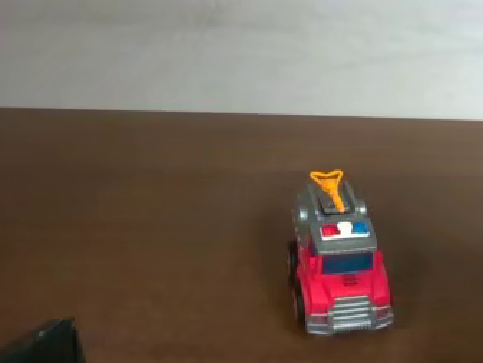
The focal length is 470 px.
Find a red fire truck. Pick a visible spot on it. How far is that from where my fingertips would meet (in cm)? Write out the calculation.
Where the fingertips would meet: pixel (301, 341), depth: about 9.5 cm
Red fire truck: pixel (337, 273), depth: about 29.7 cm
Ahead = object depth - fingertip depth = 29.7 - 9.5 = 20.2 cm
Right of the fingertips: about 2.1 cm
Down from the fingertips: about 2.8 cm
Distance = sqrt(ahead^2 + right^2 + down^2) = sqrt(20.2^2 + 2.1^2 + 2.8^2) = 20.5 cm
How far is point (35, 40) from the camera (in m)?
0.604
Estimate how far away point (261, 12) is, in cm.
56.8
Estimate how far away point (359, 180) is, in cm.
47.8
